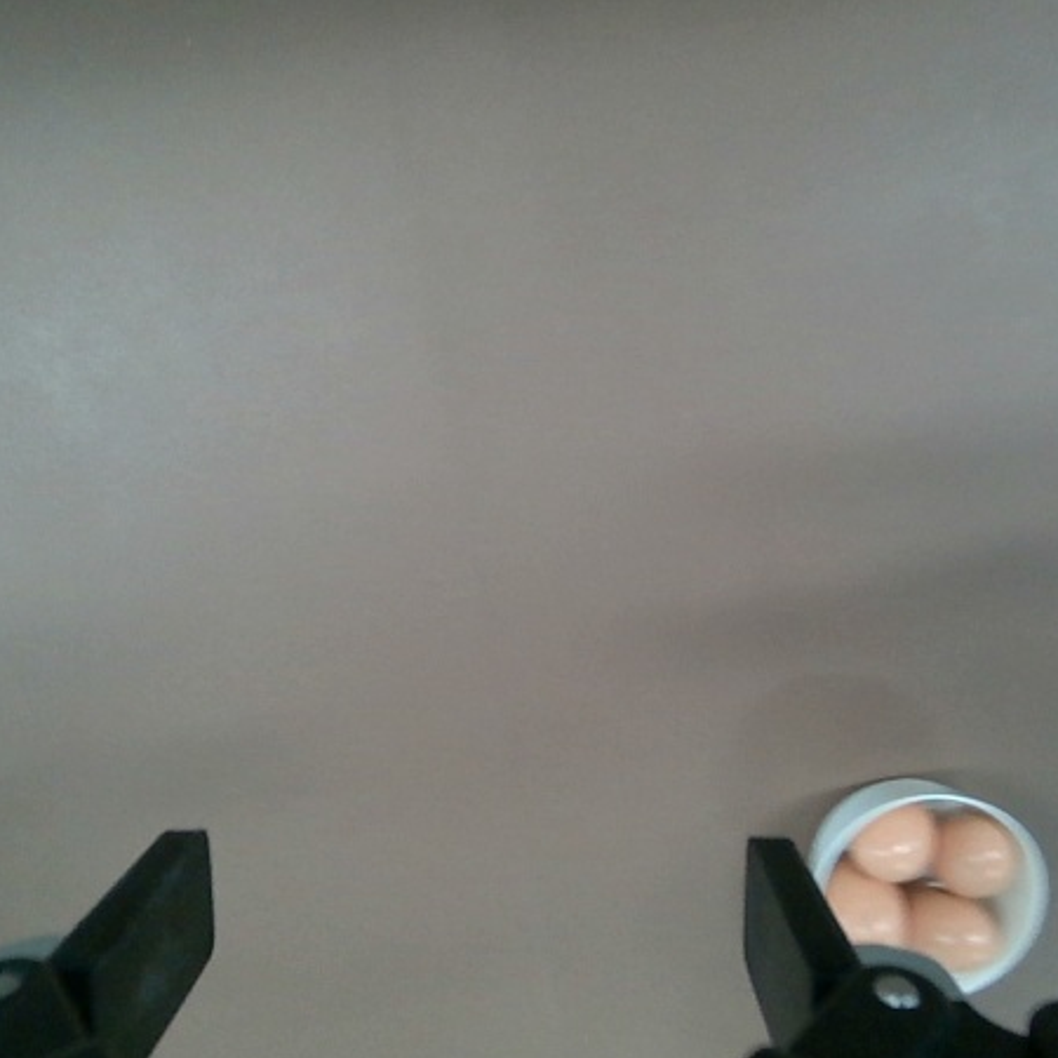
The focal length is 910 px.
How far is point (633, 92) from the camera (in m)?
0.45
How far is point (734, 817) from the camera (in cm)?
51.0
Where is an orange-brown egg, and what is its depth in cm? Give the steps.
Pixel: (951, 927)
Endpoints: (910, 918), (999, 948)
Size in pixels = sqrt((999 - 910)**2 + (948 - 918)**2) = 94 px
True size ~ 4.8 cm
Depth = focal length * true size / size in pixels = 910 * 4.8 / 94 = 46.5 cm
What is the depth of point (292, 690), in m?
0.50
